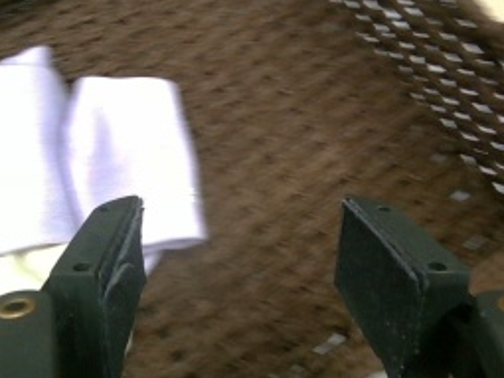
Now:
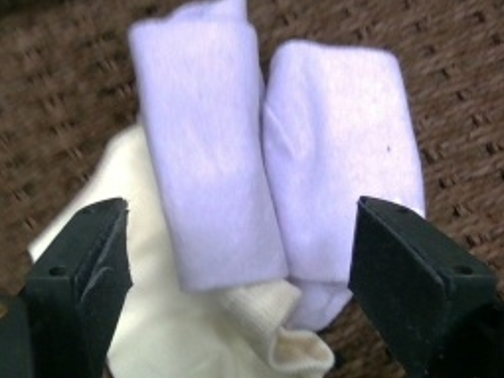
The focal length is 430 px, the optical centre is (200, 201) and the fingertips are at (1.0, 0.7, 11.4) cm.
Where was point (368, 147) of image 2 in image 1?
[150, 146]
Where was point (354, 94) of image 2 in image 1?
[136, 108]
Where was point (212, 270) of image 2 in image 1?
[14, 237]
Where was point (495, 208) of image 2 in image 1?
[263, 184]
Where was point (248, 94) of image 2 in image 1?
[45, 114]
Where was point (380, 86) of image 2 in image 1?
[159, 102]
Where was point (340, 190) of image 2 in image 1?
[125, 179]
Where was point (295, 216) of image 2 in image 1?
[83, 198]
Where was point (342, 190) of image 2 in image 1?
[126, 179]
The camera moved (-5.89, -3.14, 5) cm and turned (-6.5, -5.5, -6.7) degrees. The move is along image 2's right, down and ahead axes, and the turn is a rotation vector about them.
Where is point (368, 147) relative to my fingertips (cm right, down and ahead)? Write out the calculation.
Same point in image 1: (150, 146)
Lens distortion: small
With the camera's turn undone = (150, 146) rotated by (6.5, 5.5, 6.7) degrees = (201, 93)
Disparity in x = 201 - 368 = -167 px
Pixels from centre = 201 - 200 = 1 px
Depth = (focal length × move right - pixels from centre × move ahead) / disparity = (430 × (-5.89) - 1 × 5) / (-167) = (-2532.7 - 5) / (-167) = -2537.7 / (-167) = 15.2 cm
Right of the camera = (x - centre x) × depth / focal length = (368 - 200) × 15.2 / 430 = 5.9 cm
Down from the camera = (y - centre y) × depth / focal length = (147 - 201) × 15.2 / 430 = -1.9 cm
From the fingertips = (right, down, depth) - fingertips = (5.9, -1.9, 15.2) - (1.0, 0.7, 11.4) = (4.9, -2.6, 3.8) cm
Between the fingers? no
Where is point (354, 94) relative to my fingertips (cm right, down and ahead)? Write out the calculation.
Same point in image 1: (136, 108)
Lens distortion: small
With the camera's turn undone = (136, 108) rotated by (6.5, 5.5, 6.7) degrees = (191, 52)
Disparity in x = 191 - 354 = -163 px
Pixels from centre = 191 - 200 = -9 px
Depth = (focal length × move right - pixels from centre × move ahead) / disparity = (430 × (-5.89) - (-9) × 5) / (-163) = (-2532.7 - (-45)) / (-163) = -2487.7 / (-163) = 15.3 cm
Right of the camera = (x - centre x) × depth / focal length = (354 - 200) × 15.3 / 430 = 5.5 cm
Down from the camera = (y - centre y) × depth / focal length = (94 - 201) × 15.3 / 430 = -3.8 cm
From the fingertips = (right, down, depth) - fingertips = (5.5, -3.8, 15.3) - (1.0, 0.7, 11.4) = (4.5, -4.5, 3.9) cm
Between the fingers? no
